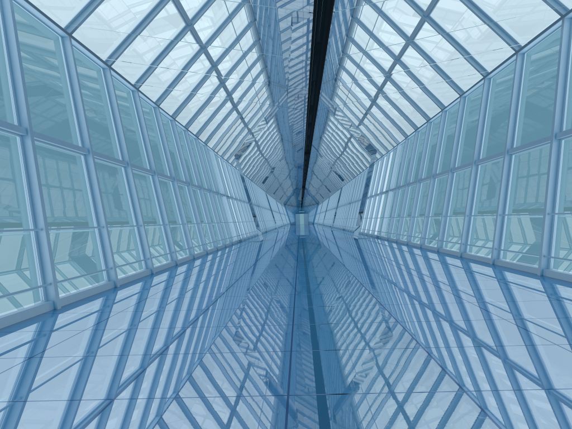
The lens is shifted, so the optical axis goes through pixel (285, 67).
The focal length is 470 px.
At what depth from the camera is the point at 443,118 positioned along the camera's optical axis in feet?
54.0

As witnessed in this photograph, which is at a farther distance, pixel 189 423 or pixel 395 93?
pixel 395 93

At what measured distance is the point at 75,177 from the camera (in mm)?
30351

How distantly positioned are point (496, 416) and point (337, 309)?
3.11 meters

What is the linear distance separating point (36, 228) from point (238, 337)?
3.46 metres

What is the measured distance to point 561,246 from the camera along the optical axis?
29.2 metres

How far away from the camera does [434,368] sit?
10.2ft

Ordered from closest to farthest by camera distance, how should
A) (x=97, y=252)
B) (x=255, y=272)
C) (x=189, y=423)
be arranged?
(x=189, y=423) < (x=255, y=272) < (x=97, y=252)

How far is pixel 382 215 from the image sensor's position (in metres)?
37.7

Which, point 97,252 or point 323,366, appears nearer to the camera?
point 323,366

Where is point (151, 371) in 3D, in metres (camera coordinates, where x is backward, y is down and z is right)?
(-3.24, 2.09, -0.93)

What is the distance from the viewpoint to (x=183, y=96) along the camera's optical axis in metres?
12.8

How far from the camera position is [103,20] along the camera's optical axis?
7970 millimetres

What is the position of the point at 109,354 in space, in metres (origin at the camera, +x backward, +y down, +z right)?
(-3.70, 2.25, -1.38)

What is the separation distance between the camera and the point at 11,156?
115 feet

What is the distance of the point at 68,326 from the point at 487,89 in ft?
36.4

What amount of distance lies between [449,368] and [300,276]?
559 cm

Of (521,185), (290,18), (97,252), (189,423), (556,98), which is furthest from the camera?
(521,185)

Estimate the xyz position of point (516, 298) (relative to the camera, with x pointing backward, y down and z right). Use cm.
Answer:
(-559, 274, 273)

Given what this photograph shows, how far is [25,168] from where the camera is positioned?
6325mm

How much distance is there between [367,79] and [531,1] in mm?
3550

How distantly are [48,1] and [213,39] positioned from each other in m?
2.65

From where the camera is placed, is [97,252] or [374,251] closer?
[374,251]
